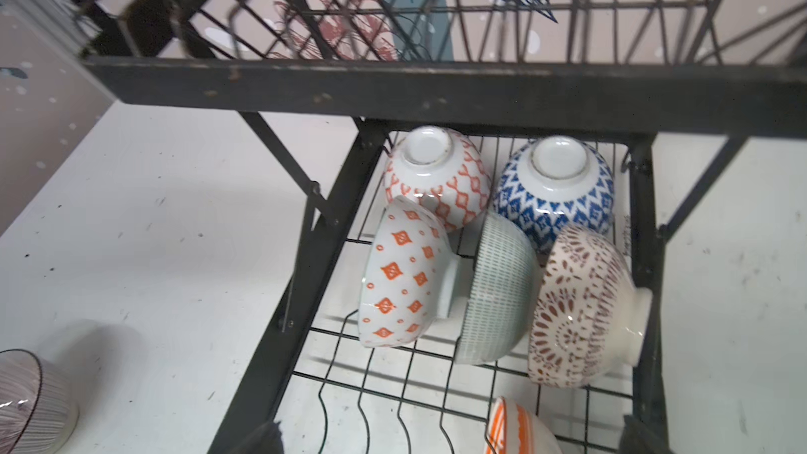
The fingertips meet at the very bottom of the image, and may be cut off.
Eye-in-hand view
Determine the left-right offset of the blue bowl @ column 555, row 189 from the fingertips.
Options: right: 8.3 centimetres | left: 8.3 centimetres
right: 8.3 centimetres
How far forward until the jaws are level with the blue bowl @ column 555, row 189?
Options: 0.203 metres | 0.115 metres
0.203 metres
